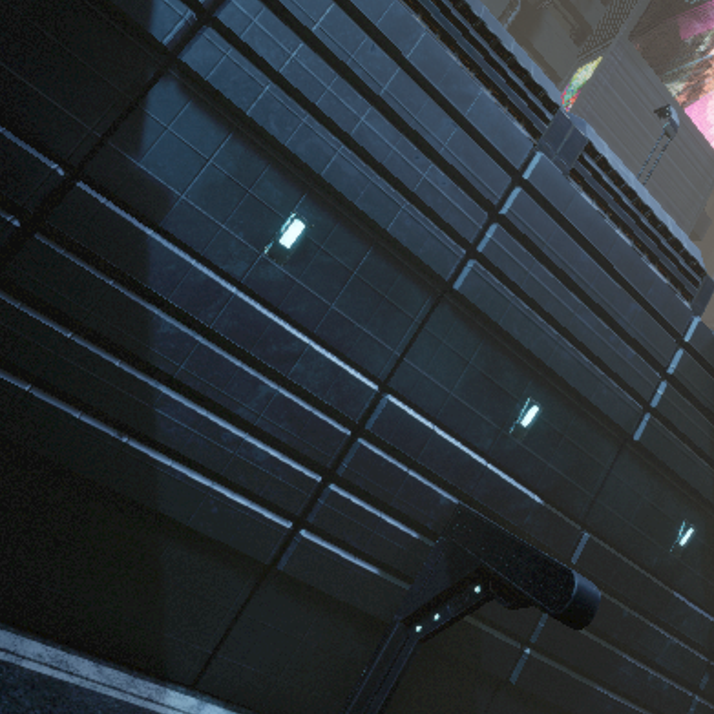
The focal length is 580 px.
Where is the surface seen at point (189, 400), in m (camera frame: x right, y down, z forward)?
(-2.62, 0.69, 9.84)

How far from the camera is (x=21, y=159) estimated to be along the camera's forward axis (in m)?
8.78

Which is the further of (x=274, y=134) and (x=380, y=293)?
(x=380, y=293)

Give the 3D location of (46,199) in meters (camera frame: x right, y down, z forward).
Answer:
(-4.43, -2.30, 9.09)

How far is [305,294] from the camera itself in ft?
34.3

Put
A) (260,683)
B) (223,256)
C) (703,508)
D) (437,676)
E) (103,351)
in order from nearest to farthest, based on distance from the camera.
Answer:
(103,351) < (223,256) < (260,683) < (437,676) < (703,508)

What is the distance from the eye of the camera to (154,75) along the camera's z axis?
951 cm

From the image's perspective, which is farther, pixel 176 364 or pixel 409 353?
pixel 409 353

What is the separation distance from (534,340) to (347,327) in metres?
4.04

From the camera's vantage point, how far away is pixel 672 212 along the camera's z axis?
90.0 ft

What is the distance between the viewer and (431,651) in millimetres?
11869

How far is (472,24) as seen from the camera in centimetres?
1155

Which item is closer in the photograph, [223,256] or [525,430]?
[223,256]

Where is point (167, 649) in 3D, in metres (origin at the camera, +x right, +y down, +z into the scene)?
(-3.01, 4.75, 10.17)

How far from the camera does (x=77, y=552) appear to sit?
9.62 m

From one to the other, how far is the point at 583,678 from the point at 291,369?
999 cm

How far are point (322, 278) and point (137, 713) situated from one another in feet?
23.5

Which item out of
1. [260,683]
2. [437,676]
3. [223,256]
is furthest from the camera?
[437,676]

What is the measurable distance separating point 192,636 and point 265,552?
5.73 feet

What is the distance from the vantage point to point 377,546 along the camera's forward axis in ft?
36.3

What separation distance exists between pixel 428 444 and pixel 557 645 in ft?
19.1

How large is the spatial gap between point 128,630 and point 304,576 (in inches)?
110

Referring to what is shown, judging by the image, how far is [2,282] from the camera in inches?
351
